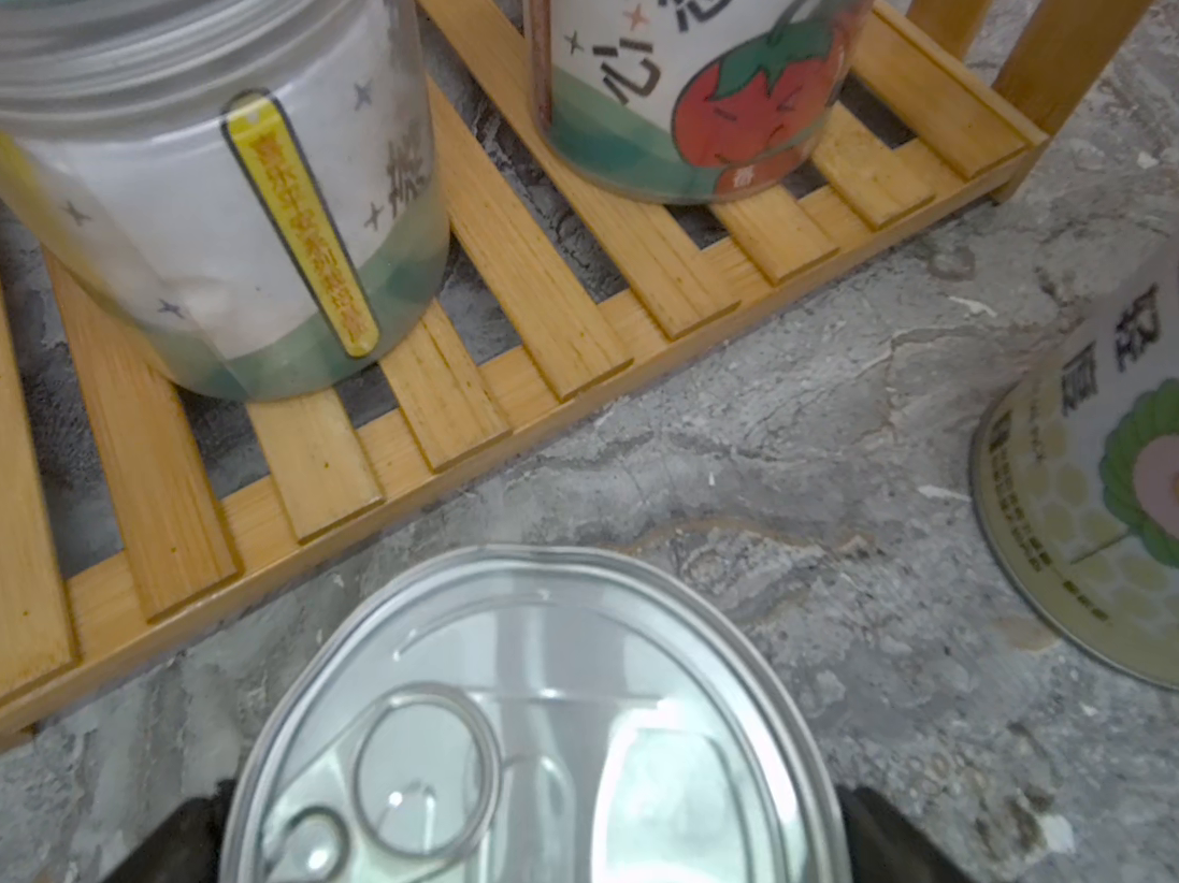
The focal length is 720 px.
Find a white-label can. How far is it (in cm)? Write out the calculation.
Pixel: (522, 811)
Edges: (236, 792), (834, 792)
Apparent size = 834 - 236 = 598 px
True size: about 7.2 cm
Depth = focal length * true size / apparent size = 720 * 7.2 / 598 = 8.7 cm
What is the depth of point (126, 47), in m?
0.09
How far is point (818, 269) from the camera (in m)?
0.17
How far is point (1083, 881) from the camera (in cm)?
13.4
